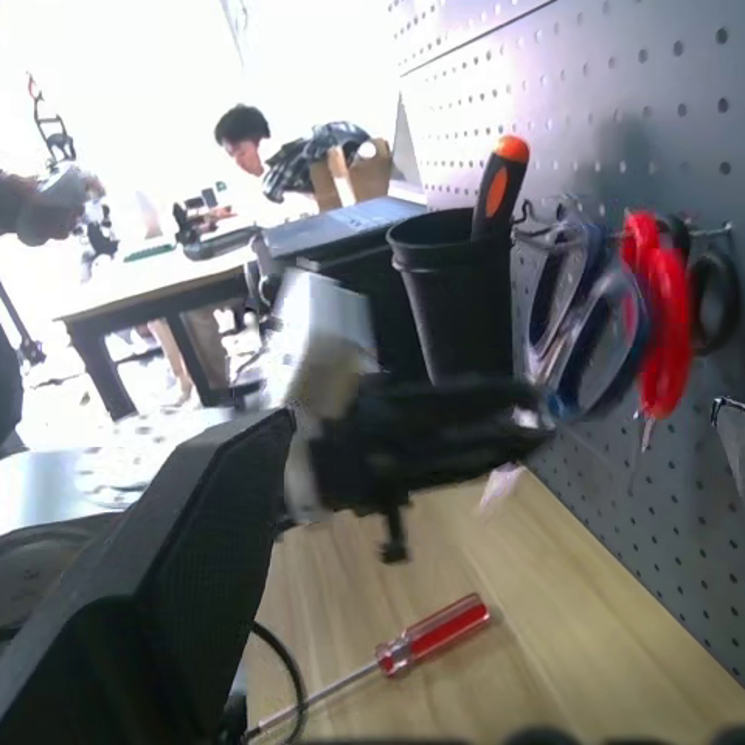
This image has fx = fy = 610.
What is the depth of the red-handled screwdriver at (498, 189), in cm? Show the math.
Actual size: about 6.0 cm
Opposite edges: (485, 235), (515, 137)
Size in the image = sqrt((515 - 485)^2 + (235 - 137)^2) = 102 px
Depth = focal length * actual size / size in the image = 610 * 6.0 / 102 = 35.9 cm
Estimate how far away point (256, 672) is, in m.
0.415
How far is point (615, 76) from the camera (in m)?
0.301
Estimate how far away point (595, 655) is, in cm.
36.9
